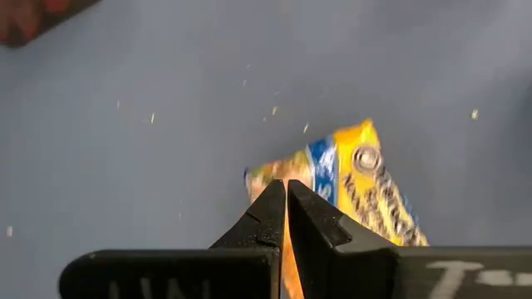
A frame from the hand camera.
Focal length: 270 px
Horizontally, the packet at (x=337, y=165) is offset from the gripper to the right.
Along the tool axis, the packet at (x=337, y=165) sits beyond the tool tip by 9 centimeters.
